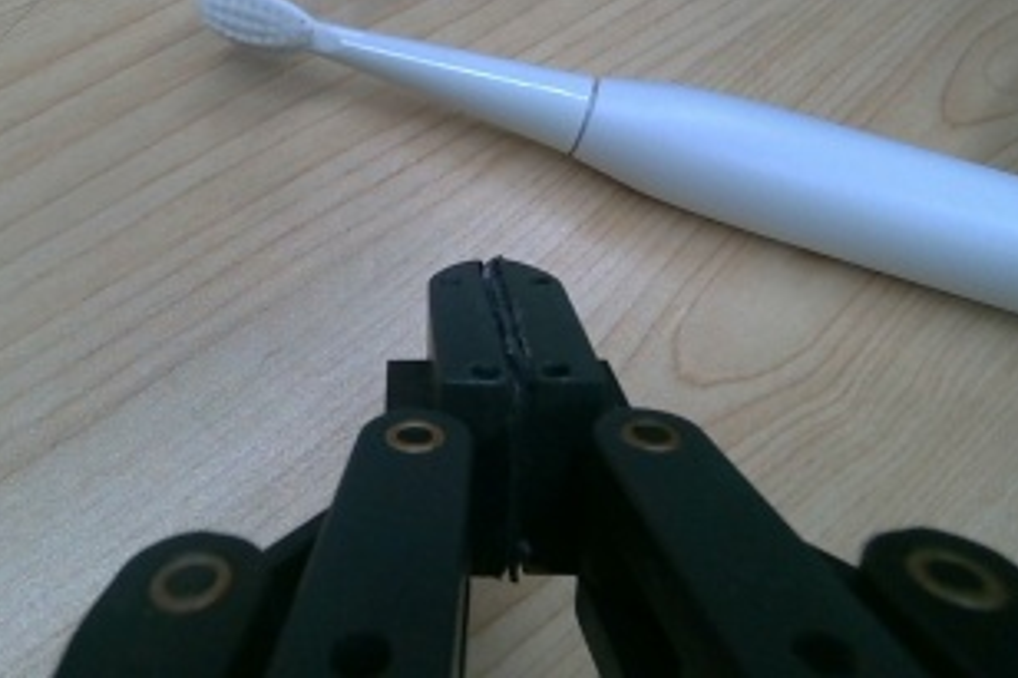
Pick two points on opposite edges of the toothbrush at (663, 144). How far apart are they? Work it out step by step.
Real size ~ 2.1 cm
Edges: (649, 192), (680, 87)
Apparent size = sqrt((680 - 649)**2 + (192 - 87)**2) = 109 px
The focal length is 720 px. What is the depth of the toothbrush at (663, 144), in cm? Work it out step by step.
Depth = focal length * real size / apparent size = 720 * 2.1 / 109 = 13.9 cm
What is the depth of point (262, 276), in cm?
13.6
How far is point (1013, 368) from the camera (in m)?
0.142
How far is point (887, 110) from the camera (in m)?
0.166
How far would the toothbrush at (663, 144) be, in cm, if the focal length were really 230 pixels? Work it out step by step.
Depth = focal length * real size / apparent size = 230 * 2.1 / 109 = 4.4 cm
